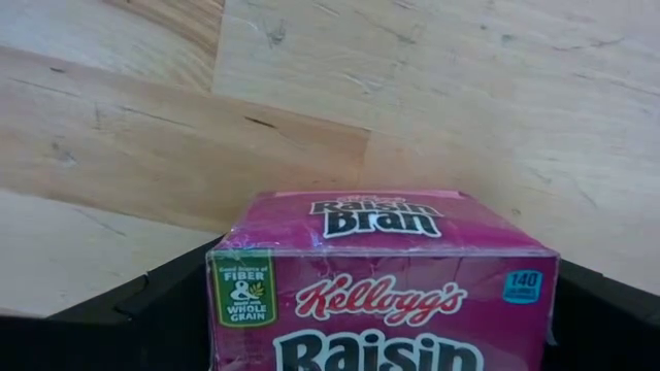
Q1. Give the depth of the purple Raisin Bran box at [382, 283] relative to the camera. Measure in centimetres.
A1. 6.7 cm.

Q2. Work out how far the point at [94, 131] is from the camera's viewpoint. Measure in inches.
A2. Close to 4.0 in.

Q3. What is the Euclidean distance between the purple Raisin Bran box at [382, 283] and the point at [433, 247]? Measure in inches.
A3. About 0.5 in apart.

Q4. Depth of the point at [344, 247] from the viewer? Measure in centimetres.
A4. Its depth is about 6.6 cm.

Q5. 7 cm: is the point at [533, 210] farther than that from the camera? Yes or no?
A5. yes

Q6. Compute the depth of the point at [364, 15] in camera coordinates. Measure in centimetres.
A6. About 9.2 cm from the camera.

